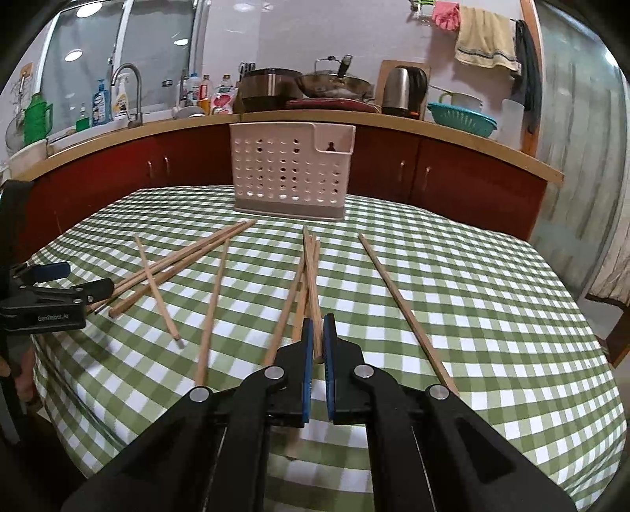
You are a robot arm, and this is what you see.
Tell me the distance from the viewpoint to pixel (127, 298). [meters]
About 0.181 meters

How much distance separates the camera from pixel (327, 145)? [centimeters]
About 35.1 centimeters

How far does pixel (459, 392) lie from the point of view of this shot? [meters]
About 0.135 meters

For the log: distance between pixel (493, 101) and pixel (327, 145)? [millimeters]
About 1006 millimeters

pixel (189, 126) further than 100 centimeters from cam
No

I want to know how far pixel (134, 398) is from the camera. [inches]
About 4.4 inches

